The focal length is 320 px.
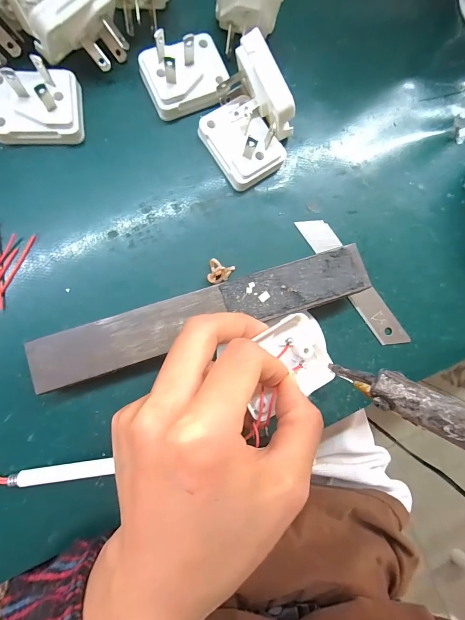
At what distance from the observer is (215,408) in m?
0.11

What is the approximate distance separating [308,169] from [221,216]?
0.07 m

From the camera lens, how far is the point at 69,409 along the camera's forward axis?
7.08 inches

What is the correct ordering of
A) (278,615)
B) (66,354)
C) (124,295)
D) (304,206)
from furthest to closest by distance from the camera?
1. (278,615)
2. (304,206)
3. (124,295)
4. (66,354)

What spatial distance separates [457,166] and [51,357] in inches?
11.27

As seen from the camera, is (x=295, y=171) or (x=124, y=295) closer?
(x=124, y=295)

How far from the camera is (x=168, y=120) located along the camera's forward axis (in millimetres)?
199

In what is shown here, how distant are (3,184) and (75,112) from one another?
5.9 centimetres

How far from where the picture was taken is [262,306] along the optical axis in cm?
17.7

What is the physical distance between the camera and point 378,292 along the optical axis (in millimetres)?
211

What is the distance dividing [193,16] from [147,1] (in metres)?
0.03

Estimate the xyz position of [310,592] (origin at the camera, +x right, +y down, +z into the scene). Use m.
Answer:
(0.065, 0.235, 0.268)

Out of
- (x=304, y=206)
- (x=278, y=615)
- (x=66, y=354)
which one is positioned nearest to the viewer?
(x=66, y=354)

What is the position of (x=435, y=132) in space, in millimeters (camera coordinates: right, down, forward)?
(141, -124, 224)

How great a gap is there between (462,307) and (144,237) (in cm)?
21.5

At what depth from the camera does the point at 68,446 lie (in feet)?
0.58

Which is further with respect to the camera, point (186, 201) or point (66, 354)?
point (186, 201)

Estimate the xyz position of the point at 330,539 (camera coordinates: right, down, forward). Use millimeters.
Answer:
(91, 215, 302)

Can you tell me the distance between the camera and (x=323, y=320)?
0.666 ft

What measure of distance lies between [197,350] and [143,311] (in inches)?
2.13

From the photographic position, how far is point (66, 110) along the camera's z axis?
0.18 metres

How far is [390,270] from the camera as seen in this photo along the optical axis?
0.21 m

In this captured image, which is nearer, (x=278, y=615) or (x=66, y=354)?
(x=66, y=354)
